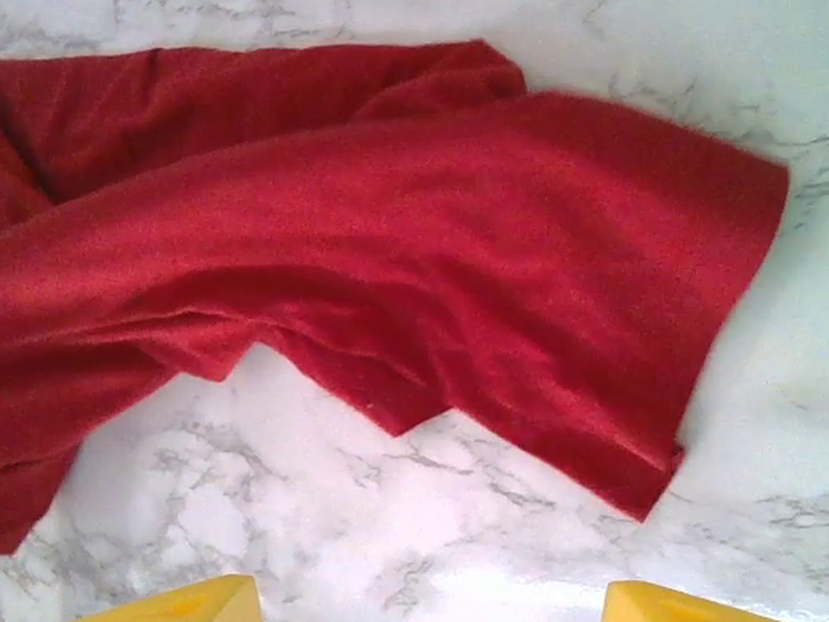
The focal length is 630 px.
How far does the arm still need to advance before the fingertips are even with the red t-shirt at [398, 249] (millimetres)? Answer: 188 millimetres in the pointing direction.
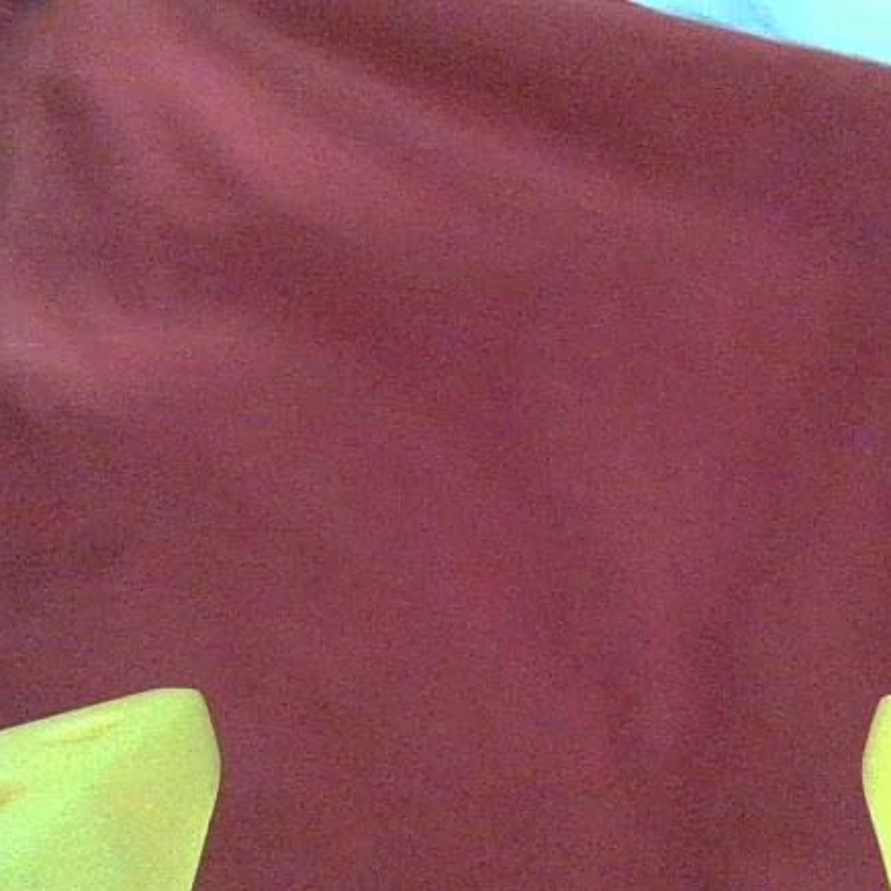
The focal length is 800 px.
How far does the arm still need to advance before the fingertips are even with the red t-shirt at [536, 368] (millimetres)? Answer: 91 millimetres in the pointing direction.
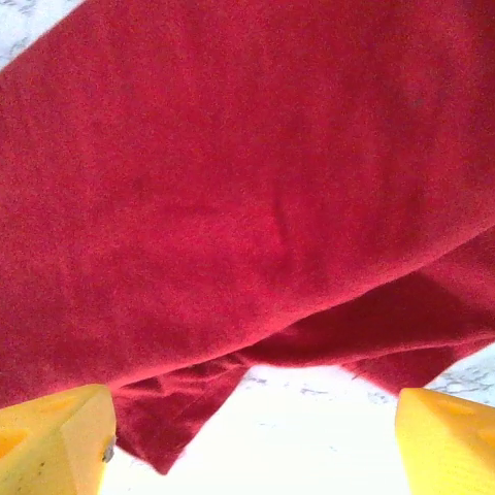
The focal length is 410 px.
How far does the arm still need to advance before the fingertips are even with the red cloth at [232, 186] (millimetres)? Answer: 121 millimetres in the pointing direction.
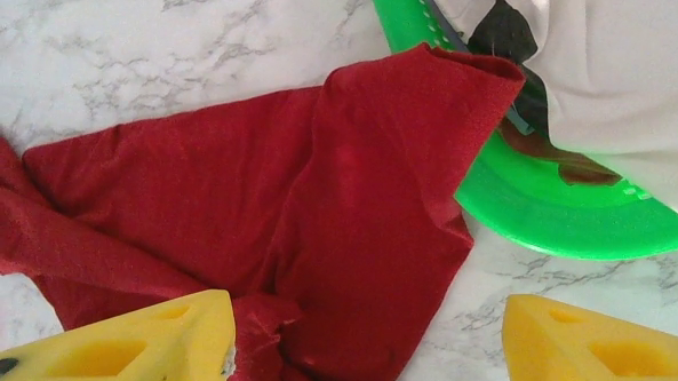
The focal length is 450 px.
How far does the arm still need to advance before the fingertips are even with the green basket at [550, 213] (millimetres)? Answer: 81 millimetres in the pointing direction.
